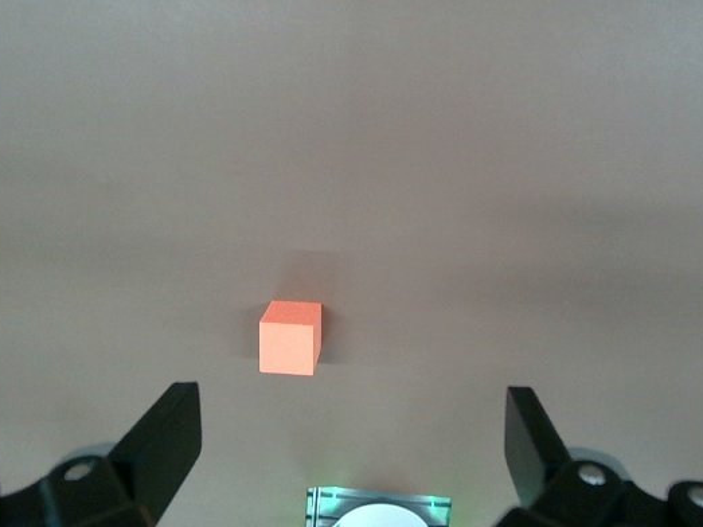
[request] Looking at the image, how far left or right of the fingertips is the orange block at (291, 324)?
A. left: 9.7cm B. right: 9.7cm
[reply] A. left: 9.7cm
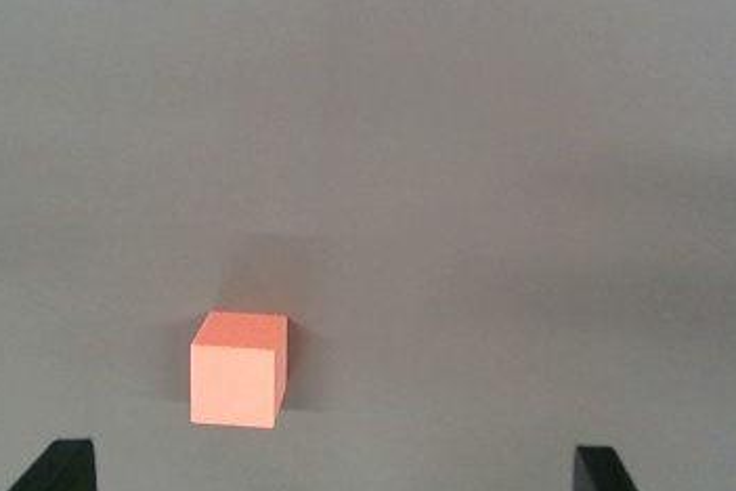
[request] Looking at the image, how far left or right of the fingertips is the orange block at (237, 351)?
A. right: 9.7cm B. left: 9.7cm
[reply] B. left: 9.7cm
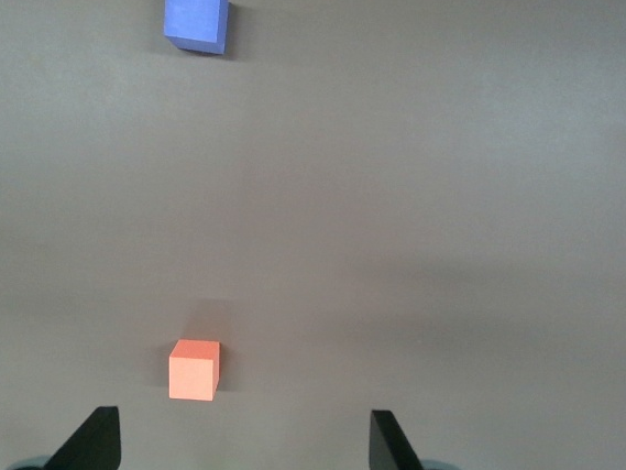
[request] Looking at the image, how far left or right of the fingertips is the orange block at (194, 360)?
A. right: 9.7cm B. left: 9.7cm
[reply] B. left: 9.7cm
